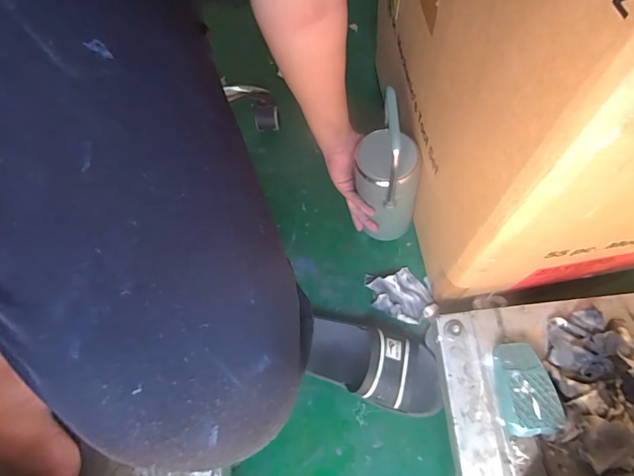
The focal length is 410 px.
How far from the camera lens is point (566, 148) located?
0.861 feet

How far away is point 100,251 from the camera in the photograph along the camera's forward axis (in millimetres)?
188

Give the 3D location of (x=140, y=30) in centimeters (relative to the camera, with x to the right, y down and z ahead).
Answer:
(-8.7, -10.5, 22.2)

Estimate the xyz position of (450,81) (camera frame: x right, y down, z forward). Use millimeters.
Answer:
(142, -165, 416)

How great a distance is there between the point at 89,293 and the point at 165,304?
0.029 metres

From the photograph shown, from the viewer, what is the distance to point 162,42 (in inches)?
8.88

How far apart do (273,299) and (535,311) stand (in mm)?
525

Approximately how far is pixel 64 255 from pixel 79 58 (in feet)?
0.292

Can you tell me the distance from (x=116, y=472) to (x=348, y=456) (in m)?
0.304

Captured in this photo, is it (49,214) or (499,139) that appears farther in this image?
(499,139)

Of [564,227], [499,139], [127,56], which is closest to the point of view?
[127,56]

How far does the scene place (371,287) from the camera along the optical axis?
72.4 cm

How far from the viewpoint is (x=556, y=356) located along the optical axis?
1.757 ft

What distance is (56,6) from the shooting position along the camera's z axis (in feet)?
0.686

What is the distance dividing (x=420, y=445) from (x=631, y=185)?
1.623ft

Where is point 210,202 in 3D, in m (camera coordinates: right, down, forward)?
(-0.049, -0.018, 0.211)

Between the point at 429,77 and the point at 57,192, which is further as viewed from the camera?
the point at 429,77

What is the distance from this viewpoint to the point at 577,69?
0.740 ft

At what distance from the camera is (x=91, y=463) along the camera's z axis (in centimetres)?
55.7

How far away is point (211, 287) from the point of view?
19.5 centimetres

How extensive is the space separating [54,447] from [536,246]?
58.1 centimetres

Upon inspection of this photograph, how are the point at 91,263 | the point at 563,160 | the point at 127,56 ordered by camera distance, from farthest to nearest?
the point at 563,160 → the point at 127,56 → the point at 91,263

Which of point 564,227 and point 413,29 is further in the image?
point 413,29
